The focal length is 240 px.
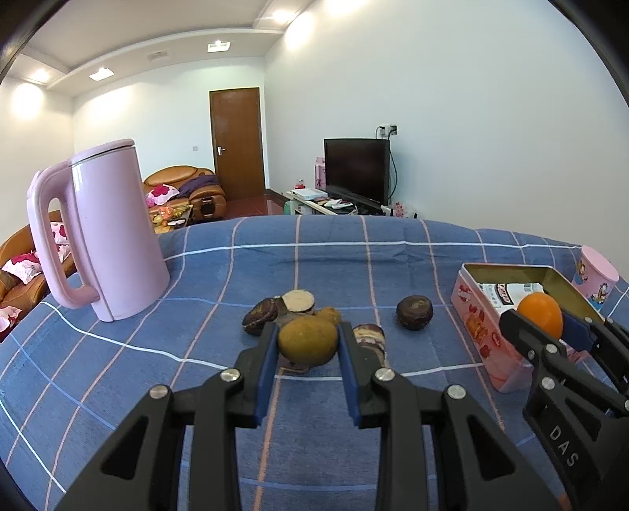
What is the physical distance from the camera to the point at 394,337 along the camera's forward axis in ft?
0.704

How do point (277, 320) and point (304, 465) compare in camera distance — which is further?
point (277, 320)

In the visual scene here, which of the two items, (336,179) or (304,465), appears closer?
(304,465)

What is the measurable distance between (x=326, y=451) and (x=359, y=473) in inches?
1.07

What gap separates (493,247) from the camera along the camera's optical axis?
27.8 centimetres

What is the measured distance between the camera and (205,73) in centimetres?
281.9

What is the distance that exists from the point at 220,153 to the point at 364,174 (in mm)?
3062

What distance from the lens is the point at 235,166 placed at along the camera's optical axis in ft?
12.476

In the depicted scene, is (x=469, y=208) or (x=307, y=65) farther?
(x=307, y=65)

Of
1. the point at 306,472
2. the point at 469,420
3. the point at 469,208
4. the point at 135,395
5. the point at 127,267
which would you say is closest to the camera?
the point at 469,420

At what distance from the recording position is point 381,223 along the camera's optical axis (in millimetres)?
315

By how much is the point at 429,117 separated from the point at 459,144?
10.62 inches

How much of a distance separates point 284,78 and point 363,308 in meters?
3.610

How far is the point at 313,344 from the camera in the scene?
0.102 meters

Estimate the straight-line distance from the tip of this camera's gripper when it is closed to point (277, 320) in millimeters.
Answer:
58

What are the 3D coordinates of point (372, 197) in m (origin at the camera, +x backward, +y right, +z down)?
(-1.571, 0.451, -0.495)

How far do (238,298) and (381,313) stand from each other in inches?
6.44

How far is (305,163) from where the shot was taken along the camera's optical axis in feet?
8.799

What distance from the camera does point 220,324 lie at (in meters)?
0.235

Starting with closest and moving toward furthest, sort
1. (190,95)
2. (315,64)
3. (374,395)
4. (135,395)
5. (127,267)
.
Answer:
1. (374,395)
2. (135,395)
3. (127,267)
4. (315,64)
5. (190,95)

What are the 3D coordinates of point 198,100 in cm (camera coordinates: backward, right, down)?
(-301.5, -183.4, -283.6)

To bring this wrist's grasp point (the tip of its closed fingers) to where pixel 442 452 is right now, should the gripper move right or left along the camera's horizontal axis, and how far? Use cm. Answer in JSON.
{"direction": "right", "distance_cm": 4.0}

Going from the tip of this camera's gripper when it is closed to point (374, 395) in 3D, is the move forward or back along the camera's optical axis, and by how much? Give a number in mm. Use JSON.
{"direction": "back", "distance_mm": 59}

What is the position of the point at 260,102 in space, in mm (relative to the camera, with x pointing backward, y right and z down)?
(-3471, -836, -2950)

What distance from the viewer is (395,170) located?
1475mm

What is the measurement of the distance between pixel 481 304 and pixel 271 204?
368.4 cm

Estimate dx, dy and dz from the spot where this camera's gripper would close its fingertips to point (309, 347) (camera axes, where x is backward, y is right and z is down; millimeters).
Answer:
(28, 1, 0)
